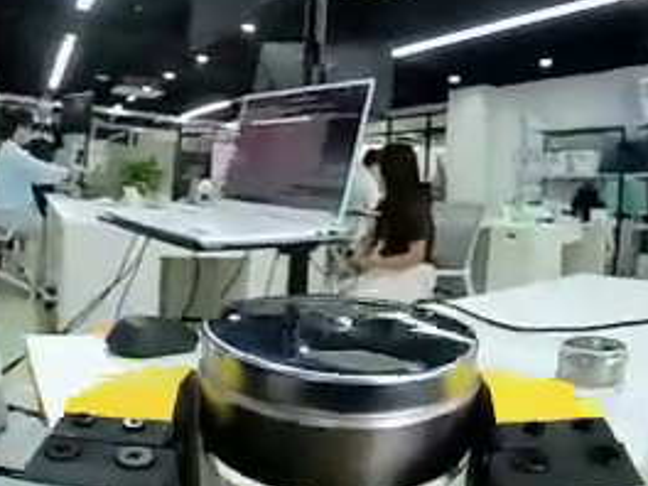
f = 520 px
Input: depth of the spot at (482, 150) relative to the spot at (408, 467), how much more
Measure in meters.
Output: 5.53 m
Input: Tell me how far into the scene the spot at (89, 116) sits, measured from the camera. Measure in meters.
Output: 3.91 m
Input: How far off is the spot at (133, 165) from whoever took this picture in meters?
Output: 3.02 m
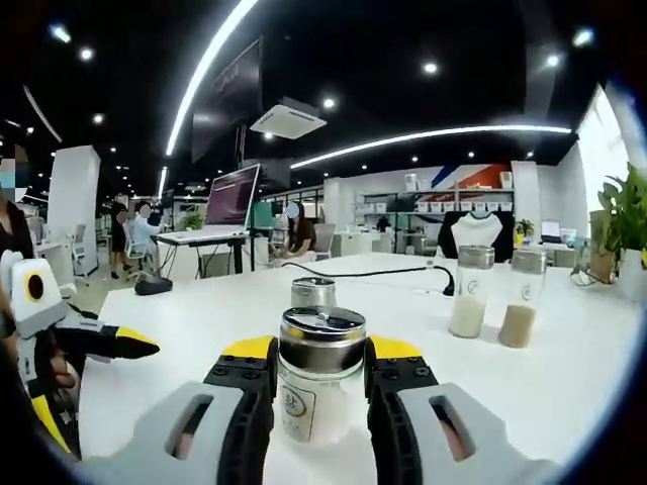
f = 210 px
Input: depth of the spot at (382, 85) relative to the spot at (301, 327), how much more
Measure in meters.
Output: 2.27 m
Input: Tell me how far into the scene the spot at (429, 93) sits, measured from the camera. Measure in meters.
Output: 2.33 m
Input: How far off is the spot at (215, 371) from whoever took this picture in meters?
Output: 0.06 m
